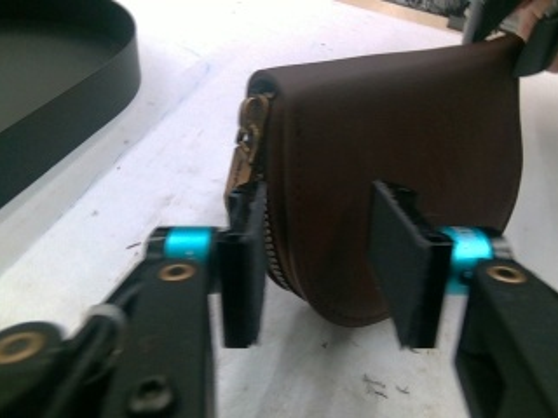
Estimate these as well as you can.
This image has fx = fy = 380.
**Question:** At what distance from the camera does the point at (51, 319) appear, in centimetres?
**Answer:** about 12.8 centimetres

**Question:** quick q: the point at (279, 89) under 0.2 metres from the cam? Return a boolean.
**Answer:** true

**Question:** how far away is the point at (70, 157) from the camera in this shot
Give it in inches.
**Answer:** about 7.2 inches

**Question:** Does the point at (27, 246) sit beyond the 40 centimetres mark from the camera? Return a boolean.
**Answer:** false

